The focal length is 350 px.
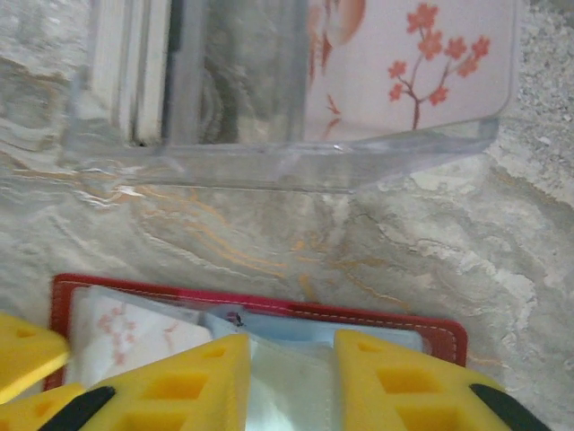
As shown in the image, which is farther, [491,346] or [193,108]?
[193,108]

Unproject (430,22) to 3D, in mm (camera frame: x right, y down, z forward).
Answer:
(26, -35, 63)

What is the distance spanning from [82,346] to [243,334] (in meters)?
0.088

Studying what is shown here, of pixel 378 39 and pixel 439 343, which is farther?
pixel 439 343

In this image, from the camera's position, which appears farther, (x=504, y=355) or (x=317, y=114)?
(x=504, y=355)

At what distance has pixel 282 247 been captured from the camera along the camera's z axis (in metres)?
0.127

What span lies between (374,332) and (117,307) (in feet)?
0.309

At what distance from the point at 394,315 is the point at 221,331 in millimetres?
58

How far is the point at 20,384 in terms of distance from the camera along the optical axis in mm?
128

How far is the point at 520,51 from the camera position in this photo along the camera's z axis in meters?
0.113

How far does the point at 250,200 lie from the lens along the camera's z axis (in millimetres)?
130

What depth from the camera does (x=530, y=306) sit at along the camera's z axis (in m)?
0.110

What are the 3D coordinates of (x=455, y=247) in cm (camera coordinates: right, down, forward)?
(5.5, 1.0, 11.5)

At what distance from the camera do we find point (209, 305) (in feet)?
0.427

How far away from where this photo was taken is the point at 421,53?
0.064 meters

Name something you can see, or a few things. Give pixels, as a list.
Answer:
- clear plastic box (296, 162)

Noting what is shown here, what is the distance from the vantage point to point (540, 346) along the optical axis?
10.9cm

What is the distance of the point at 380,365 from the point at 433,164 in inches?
2.86
